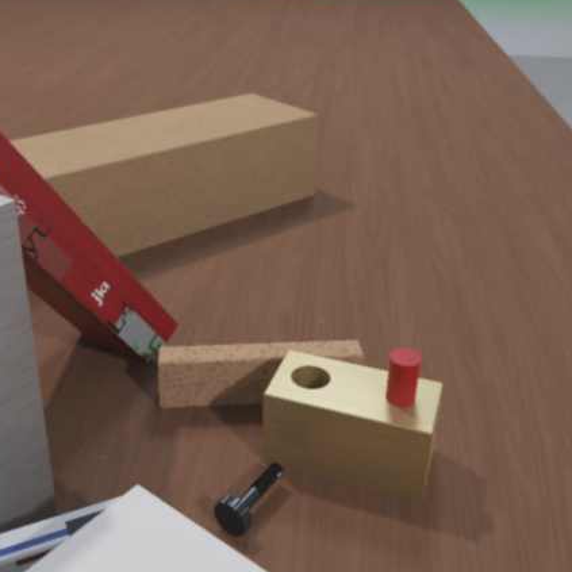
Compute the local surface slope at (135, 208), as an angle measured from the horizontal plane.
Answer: 90 deg
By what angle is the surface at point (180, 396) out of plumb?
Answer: 0 deg
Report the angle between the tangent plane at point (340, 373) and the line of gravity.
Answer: 90 deg
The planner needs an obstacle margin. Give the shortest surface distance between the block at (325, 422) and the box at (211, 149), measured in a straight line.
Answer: 0.18 m
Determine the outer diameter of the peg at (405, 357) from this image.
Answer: 0.01 m
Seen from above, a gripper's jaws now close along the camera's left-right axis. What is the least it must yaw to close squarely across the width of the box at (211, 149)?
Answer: 47 deg
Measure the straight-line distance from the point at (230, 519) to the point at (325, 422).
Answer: 0.05 m
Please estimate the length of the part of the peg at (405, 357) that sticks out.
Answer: 0.02 m
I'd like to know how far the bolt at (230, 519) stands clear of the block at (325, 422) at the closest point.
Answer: 0.01 m
